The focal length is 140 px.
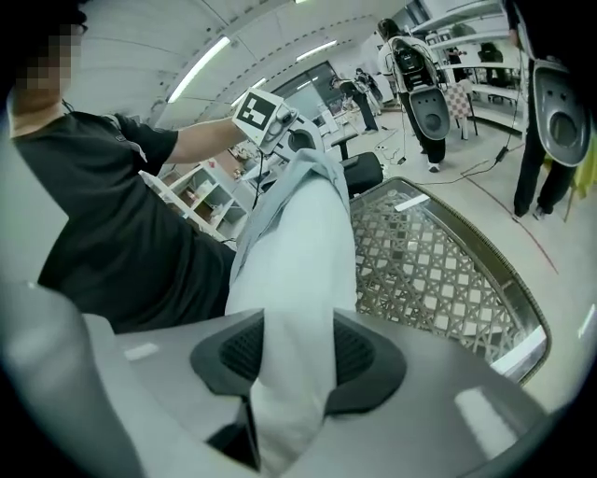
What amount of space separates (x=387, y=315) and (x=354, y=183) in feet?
2.65

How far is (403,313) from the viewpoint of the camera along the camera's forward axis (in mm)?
213

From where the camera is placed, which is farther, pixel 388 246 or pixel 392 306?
pixel 388 246

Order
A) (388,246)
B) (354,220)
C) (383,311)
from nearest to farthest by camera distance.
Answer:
(383,311) < (388,246) < (354,220)

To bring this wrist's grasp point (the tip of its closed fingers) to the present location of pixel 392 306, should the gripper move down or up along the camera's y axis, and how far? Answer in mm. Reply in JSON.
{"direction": "down", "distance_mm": 81}

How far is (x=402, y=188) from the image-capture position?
38.1 cm

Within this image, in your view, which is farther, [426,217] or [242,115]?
[426,217]

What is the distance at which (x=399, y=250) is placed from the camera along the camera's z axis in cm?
29.2

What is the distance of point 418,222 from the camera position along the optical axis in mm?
298

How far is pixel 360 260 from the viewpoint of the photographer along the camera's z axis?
338mm

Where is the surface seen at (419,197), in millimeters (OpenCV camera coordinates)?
(352, -123, 328)

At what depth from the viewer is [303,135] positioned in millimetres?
243

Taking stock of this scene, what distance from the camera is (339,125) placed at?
430.8 centimetres

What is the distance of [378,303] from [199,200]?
2.44 meters

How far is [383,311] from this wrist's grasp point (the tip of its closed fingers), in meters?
0.24

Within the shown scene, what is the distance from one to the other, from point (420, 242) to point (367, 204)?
0.680ft

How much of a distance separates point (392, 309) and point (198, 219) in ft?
7.31

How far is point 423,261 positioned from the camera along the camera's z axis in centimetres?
24.4

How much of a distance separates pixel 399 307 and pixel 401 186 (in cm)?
37.6

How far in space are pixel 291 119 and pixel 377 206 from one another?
345 millimetres

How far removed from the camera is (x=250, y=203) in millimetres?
3074

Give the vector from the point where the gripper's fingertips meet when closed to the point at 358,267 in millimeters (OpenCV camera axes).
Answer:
(156, 17, 225)

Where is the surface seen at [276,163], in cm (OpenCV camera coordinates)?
(-24.6, -82.2, 140.7)

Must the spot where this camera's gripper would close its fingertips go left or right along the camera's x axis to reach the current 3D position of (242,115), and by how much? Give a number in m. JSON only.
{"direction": "left", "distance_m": 0.090}

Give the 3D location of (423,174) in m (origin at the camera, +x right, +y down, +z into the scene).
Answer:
(1.326, -0.701, 1.133)

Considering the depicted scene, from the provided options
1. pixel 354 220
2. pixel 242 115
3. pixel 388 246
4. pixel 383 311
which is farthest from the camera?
pixel 354 220
